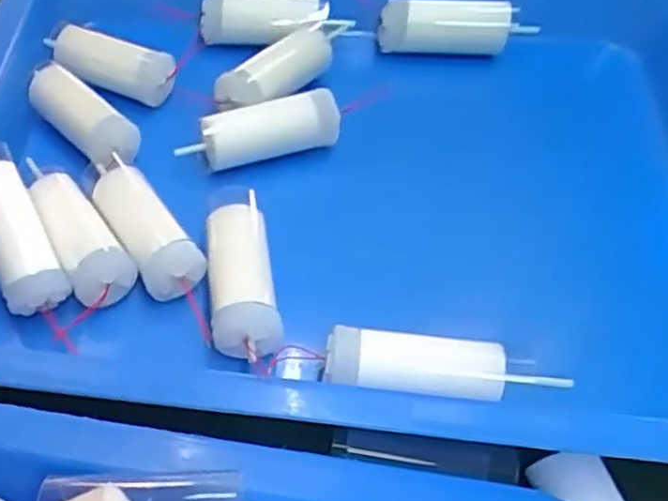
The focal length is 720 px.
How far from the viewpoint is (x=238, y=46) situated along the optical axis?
32.1 centimetres

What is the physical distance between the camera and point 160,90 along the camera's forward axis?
288 millimetres

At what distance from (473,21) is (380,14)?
0.037 m

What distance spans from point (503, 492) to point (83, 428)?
10.9 cm

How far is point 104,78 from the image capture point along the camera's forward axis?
0.946 ft

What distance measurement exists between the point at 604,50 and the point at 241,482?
25.5 cm

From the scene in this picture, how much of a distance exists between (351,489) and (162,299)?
87 mm

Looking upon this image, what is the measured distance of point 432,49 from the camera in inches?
12.98

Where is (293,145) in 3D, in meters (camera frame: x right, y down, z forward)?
(-0.018, -0.038, 0.279)

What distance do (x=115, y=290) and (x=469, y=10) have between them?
0.191 meters

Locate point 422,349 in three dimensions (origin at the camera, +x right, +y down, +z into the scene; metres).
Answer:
(0.023, 0.030, 0.218)

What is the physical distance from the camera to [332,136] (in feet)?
0.920

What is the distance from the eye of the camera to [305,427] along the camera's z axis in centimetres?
19.1

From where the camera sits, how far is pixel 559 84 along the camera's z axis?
35.1 centimetres

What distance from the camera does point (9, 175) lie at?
0.720 feet

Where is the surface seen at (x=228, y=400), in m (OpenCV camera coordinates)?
(-0.029, 0.040, 0.186)

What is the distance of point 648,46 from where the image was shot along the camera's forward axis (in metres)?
0.343
